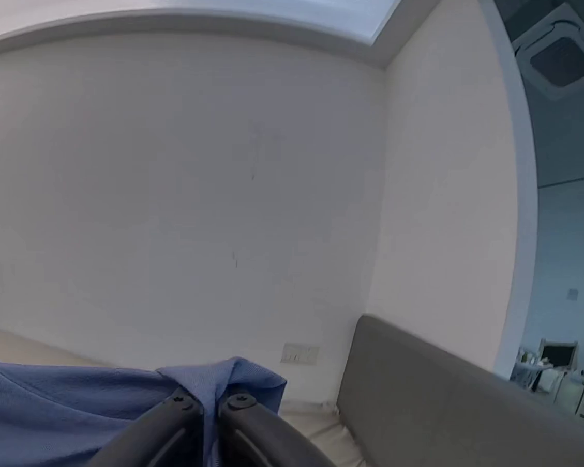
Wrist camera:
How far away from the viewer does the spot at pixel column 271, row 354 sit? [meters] Its depth is about 1.33 m.
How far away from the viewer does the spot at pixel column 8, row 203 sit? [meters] Its depth is about 1.09 m.
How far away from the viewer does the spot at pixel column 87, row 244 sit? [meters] Its depth is about 1.18 m.
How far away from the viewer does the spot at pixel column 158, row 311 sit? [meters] Its depth is about 1.23 m.
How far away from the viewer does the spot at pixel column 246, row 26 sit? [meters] Its depth is about 1.33 m.
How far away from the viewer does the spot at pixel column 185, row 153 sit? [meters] Its depth is about 1.31 m.
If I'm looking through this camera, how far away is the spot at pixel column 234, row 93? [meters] Its depth is about 1.38 m.
